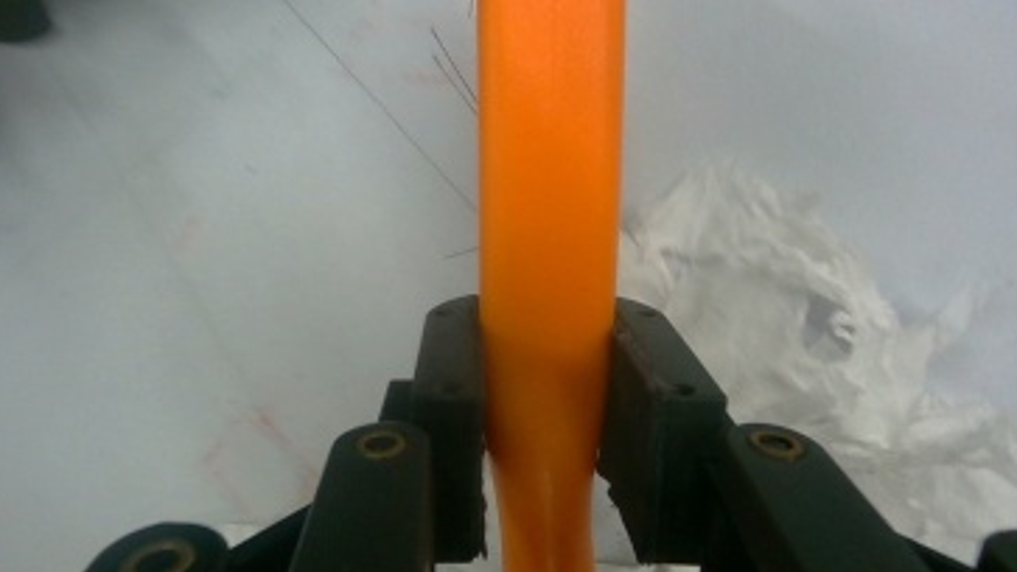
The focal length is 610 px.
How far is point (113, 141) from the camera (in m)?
0.239
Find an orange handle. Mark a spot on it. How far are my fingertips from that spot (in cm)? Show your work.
Where the fingertips would meet: at (534, 349), depth ≈ 11.2 cm
Orange handle: at (550, 18), depth ≈ 8.3 cm
Ahead = object depth − fingertip depth = 8.3 − 11.2 = -2.9 cm
Right of the fingertips ≈ 0.0 cm
Down from the fingertips ≈ -4.7 cm
Distance = √(ahead² + right² + down²) = √((-2.9)² + 0.0² + (-4.7)²) = 5.5 cm
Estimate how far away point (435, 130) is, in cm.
20.4
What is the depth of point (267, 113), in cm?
22.4
